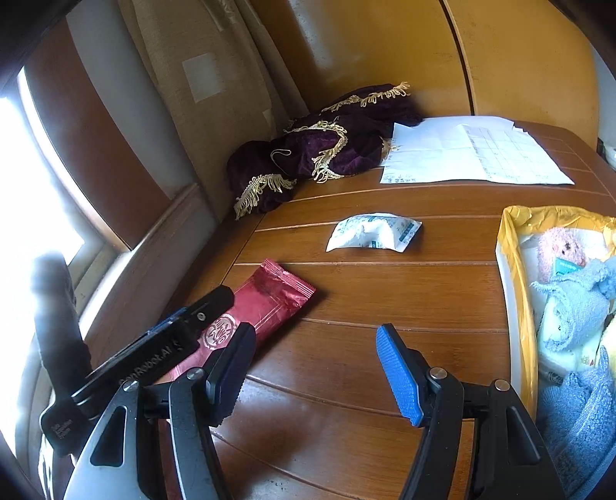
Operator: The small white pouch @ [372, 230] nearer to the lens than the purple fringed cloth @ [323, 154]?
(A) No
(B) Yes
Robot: B
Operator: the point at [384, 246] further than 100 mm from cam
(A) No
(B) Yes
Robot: B
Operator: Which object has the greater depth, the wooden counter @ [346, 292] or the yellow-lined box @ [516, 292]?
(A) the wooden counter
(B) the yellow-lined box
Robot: A
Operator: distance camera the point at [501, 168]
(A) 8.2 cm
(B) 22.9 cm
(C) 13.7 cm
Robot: B
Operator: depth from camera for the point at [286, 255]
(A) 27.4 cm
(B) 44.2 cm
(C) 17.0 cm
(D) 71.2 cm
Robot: A
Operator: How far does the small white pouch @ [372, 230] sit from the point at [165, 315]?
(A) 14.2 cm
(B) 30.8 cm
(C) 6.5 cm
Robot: B
